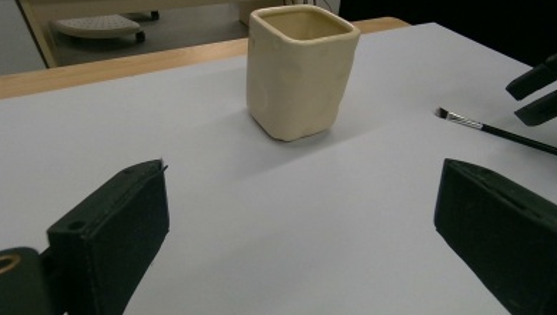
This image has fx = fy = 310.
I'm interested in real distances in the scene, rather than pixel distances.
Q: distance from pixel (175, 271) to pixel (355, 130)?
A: Measured in 3D, the distance from pixel (175, 271) to pixel (355, 130) is 9.2 inches.
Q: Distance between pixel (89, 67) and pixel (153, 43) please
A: A straight line from pixel (89, 67) to pixel (153, 43) would be 59.2 inches long.
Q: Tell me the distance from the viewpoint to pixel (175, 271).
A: The range from the camera to pixel (175, 271) is 8.2 inches.
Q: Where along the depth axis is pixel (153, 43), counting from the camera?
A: The camera sees pixel (153, 43) at a depth of 68.8 inches.
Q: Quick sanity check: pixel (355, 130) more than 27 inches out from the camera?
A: no
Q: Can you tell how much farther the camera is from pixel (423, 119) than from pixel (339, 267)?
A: Measured from the camera, pixel (423, 119) sits behind pixel (339, 267) by 6.0 inches.
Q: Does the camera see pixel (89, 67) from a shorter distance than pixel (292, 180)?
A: no
